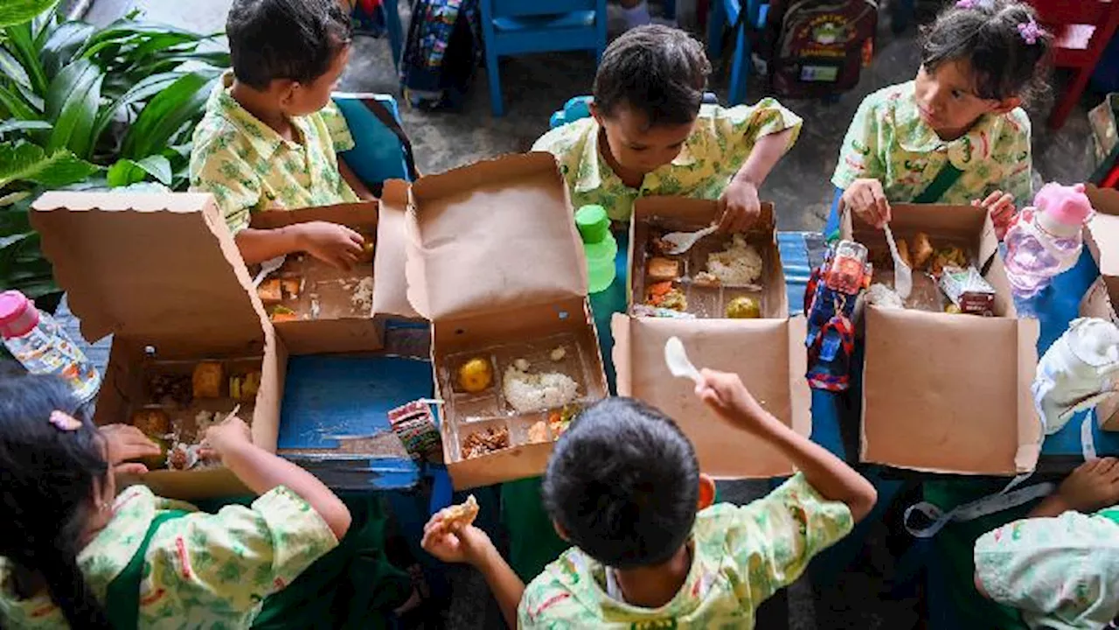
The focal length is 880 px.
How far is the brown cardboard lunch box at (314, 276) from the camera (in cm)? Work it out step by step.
Opposite edges: (321, 206), (321, 354)
True span across the line of sight ≈ 31.5 cm
Span in the image = 354 - 206 = 148 px
Depth = focal length * true span / span in the image = 880 * 31.5 / 148 = 187.3 cm
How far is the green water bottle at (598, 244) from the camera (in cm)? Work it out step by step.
Opposite edges: (589, 204), (604, 291)
True span across the line of sight ≈ 18.1 cm
Span in the image = sqrt((604 - 589)^2 + (291 - 204)^2) = 88 px
Depth = focal length * true span / span in the image = 880 * 18.1 / 88 = 181.0 cm
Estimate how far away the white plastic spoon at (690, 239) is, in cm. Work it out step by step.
Opposite edges: (660, 240), (719, 227)
True span across the line of sight ≈ 13.2 cm
Span in the image = sqrt((719 - 660)^2 + (240 - 227)^2) = 60 px
Depth = focal length * true span / span in the image = 880 * 13.2 / 60 = 193.6 cm
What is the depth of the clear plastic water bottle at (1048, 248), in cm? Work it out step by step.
Opposite edges: (1086, 195), (1008, 279)
True span across the line of sight ≈ 24.0 cm
Span in the image = sqrt((1086 - 1008)^2 + (279 - 195)^2) = 115 px
Depth = focal length * true span / span in the image = 880 * 24.0 / 115 = 183.7 cm
